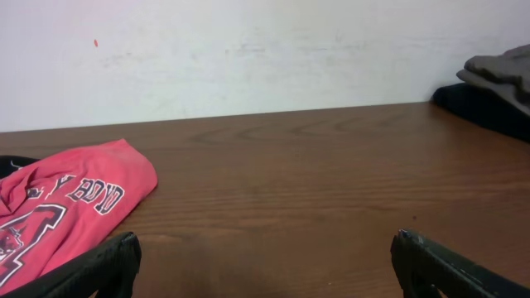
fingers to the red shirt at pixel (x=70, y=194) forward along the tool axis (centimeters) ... 21.9
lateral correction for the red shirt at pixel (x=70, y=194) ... left
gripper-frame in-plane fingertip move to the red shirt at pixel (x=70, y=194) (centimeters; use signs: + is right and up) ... (-26.0, -13.7)
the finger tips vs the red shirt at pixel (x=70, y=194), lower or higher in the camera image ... lower
